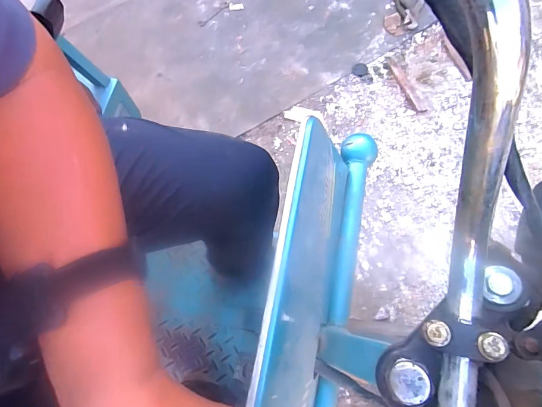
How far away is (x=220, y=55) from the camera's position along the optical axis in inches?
50.25

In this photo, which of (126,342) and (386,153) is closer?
(126,342)

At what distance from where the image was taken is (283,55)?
4.221 feet

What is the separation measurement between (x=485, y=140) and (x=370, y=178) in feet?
3.250

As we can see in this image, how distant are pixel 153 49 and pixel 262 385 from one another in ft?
4.433

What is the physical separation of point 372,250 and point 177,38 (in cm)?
107.6

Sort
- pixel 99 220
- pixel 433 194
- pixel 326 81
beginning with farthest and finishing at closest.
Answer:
pixel 326 81 > pixel 433 194 > pixel 99 220

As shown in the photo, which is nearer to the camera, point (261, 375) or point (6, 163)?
point (6, 163)

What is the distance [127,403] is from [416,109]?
1.265m

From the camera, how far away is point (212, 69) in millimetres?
1255

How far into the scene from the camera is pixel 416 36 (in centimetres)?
128.6

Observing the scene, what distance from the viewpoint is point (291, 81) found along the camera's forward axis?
1.231 m

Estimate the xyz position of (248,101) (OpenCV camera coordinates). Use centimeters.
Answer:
(-8.3, -37.1, 123.4)

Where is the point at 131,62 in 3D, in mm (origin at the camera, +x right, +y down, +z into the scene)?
(-547, -550, 1327)

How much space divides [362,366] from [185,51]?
1260 mm

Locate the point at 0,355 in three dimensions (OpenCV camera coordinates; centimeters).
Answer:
(-15.8, 8.9, 19.8)

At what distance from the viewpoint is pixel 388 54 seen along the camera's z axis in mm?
1275

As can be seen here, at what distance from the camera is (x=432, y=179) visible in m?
1.128

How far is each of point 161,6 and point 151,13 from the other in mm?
53

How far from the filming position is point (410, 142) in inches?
46.00

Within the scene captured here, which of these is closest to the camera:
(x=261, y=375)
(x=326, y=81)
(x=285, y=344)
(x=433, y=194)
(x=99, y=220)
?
(x=99, y=220)

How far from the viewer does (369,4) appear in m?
1.331

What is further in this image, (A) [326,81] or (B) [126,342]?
(A) [326,81]
